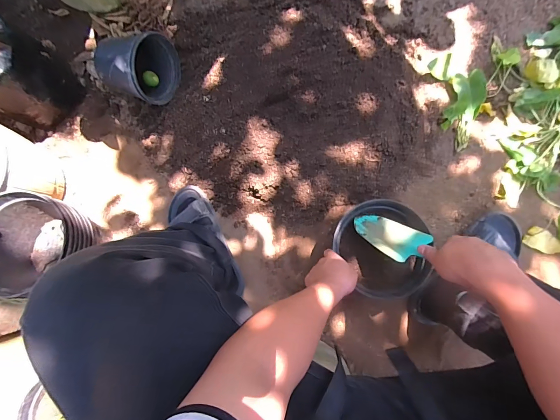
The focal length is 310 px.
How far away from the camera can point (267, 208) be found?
2.279ft

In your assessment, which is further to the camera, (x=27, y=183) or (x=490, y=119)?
(x=490, y=119)

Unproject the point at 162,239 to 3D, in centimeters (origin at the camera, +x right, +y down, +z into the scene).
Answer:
(-17.6, 4.5, 46.5)

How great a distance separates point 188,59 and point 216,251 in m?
0.460

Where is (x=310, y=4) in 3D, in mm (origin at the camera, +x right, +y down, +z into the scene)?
(66, -448, 677)

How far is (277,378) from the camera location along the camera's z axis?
281 mm

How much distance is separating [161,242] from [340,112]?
0.452 meters

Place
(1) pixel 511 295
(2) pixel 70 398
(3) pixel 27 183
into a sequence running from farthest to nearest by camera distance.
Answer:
(3) pixel 27 183 → (1) pixel 511 295 → (2) pixel 70 398

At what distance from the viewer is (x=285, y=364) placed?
294 mm

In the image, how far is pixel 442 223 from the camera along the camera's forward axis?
2.222 ft

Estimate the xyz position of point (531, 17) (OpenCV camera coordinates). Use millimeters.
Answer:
(580, -445, 717)

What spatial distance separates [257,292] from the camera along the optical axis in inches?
26.85

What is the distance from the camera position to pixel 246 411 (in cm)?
23.2

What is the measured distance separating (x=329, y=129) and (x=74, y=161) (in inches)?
23.52

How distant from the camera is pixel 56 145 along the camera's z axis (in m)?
0.726

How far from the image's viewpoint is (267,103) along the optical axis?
65.2cm

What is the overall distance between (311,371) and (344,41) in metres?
0.634

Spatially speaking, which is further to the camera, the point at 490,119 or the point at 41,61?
the point at 490,119

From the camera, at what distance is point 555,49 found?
0.678m

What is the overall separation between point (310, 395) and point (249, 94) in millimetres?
538

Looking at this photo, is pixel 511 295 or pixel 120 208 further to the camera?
pixel 120 208

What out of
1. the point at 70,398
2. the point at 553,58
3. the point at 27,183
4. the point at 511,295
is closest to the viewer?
the point at 70,398

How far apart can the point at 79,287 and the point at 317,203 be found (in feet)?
1.595
